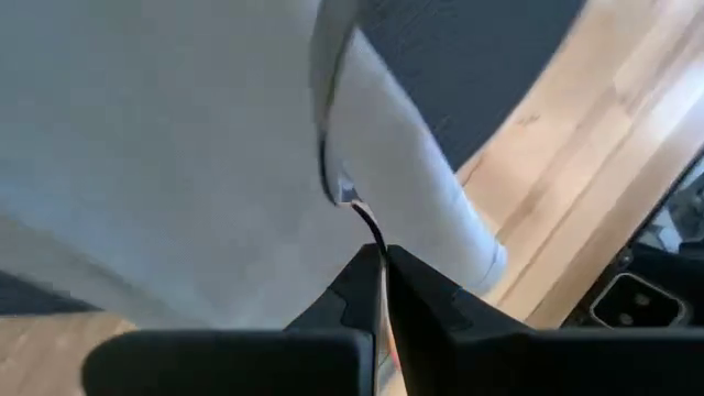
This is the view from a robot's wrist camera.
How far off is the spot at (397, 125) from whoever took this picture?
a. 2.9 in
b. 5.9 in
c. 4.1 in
b

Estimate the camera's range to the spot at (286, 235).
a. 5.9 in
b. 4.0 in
a

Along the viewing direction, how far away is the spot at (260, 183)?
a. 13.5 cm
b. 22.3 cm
a

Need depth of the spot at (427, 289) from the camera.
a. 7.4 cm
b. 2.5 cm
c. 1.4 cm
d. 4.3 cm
a

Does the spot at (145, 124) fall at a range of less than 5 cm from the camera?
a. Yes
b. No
b

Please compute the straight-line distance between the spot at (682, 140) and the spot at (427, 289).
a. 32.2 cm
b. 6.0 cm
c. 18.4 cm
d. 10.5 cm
a

